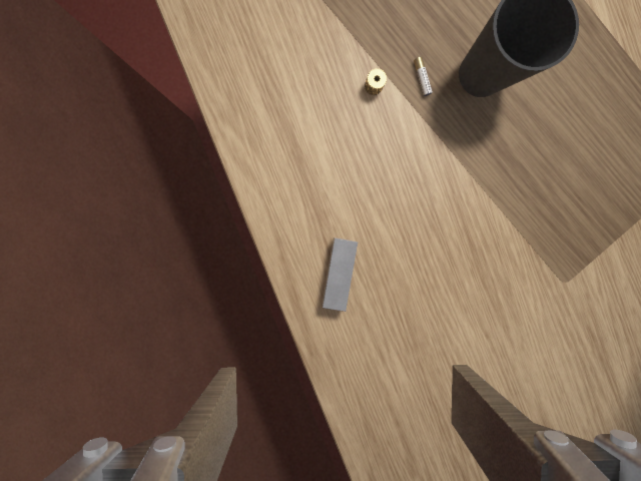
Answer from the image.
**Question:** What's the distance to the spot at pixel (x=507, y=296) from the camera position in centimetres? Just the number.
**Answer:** 44.7

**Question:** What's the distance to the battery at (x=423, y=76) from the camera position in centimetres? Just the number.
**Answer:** 42.0

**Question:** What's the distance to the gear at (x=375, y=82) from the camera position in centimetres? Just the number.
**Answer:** 40.7

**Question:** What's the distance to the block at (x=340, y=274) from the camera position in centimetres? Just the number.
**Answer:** 41.6

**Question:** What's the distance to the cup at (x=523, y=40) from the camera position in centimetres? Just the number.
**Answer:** 38.7

